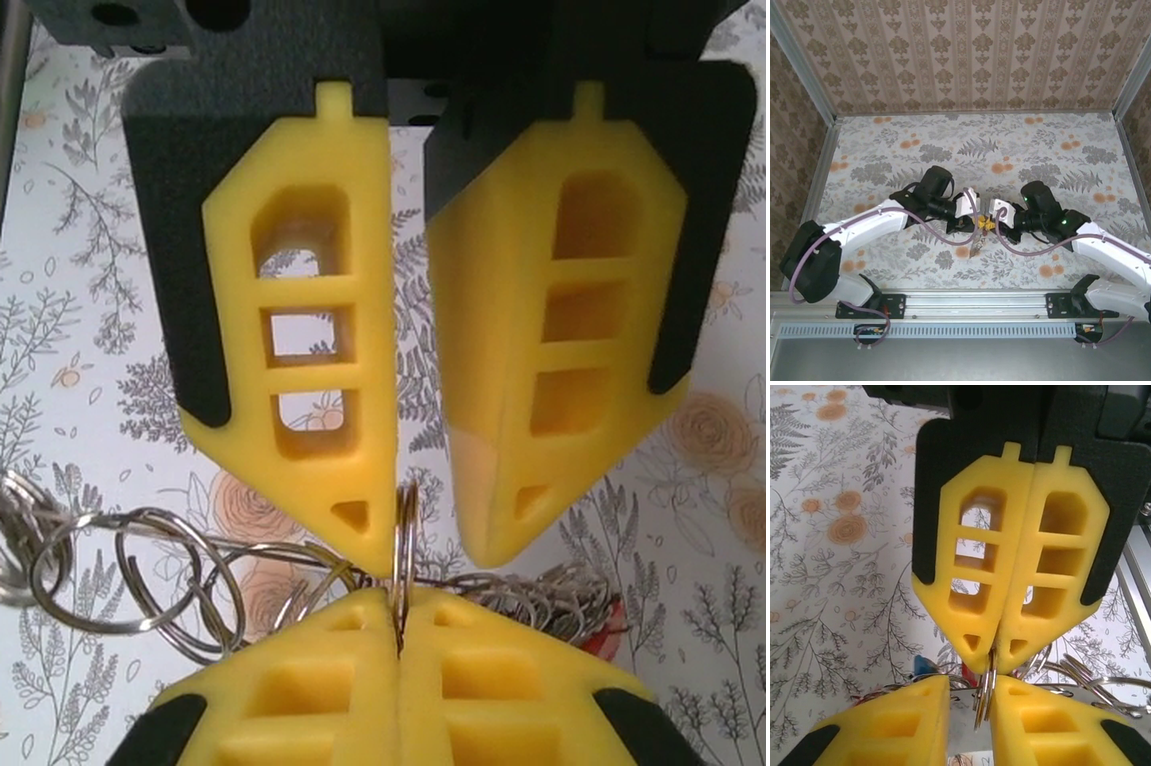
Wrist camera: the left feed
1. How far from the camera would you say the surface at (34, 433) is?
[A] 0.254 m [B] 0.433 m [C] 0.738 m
[A]
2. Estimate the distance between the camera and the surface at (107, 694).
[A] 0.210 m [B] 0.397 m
[A]
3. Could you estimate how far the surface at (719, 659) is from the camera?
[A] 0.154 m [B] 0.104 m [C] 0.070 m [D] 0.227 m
[D]
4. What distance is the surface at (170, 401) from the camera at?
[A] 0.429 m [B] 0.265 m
[B]
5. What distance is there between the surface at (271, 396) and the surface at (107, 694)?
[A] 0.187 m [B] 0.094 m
[A]
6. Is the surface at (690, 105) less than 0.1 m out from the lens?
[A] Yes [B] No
[A]
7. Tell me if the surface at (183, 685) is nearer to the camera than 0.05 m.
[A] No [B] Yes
[A]
